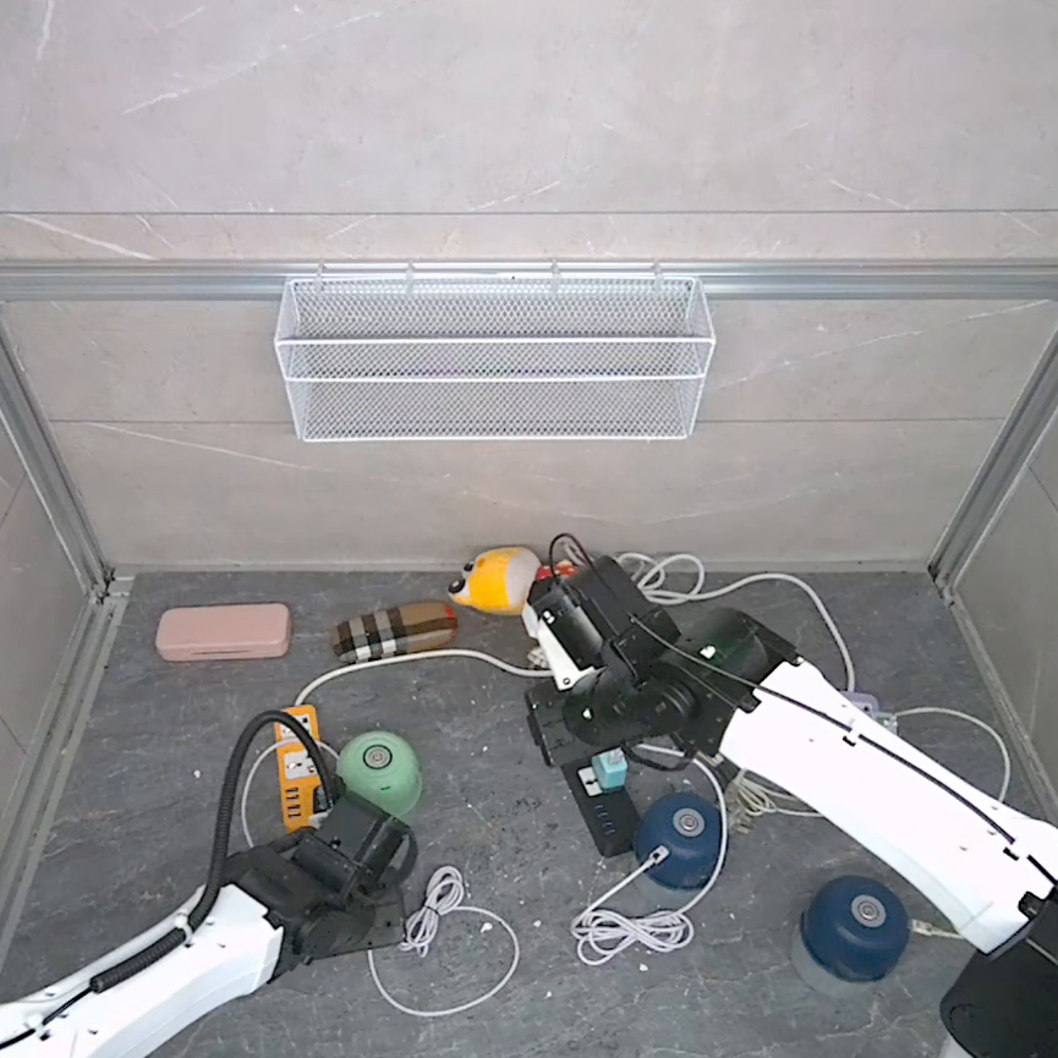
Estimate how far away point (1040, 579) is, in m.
1.108
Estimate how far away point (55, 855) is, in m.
0.968
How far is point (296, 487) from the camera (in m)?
1.162
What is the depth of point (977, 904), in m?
0.463
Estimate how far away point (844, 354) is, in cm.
101.9
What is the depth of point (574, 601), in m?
0.604
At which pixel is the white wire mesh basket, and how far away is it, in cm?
(586, 368), 90.2 cm
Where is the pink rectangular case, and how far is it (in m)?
(206, 630), 1.154 m
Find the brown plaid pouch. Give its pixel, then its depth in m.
(381, 631), 1.122 m
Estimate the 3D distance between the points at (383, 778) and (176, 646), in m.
0.394
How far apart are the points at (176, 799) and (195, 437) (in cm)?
44.1
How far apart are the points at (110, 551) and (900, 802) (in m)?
1.089
